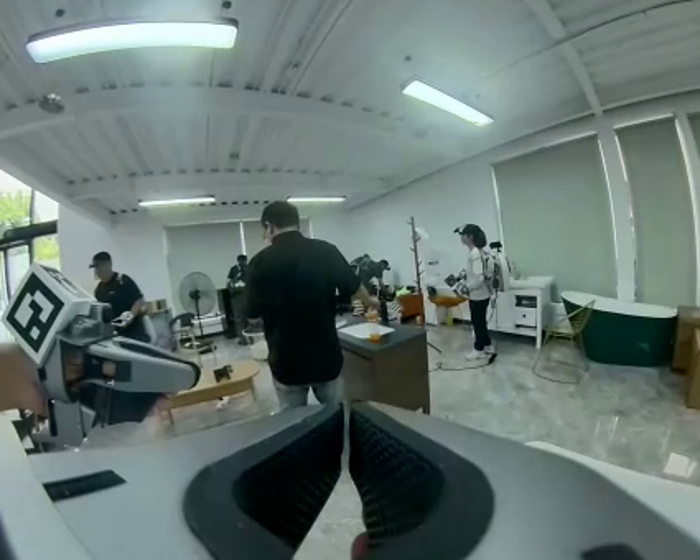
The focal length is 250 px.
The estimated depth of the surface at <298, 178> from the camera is 4.01m.
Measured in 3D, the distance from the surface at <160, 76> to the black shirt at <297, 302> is 2.05m.
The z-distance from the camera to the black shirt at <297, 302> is 1.09m.
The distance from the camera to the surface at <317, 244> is 1.18m.
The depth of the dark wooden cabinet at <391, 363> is 1.50m.
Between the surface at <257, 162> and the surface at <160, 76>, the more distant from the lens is the surface at <257, 162>.
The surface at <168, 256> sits 4.41m from the camera.
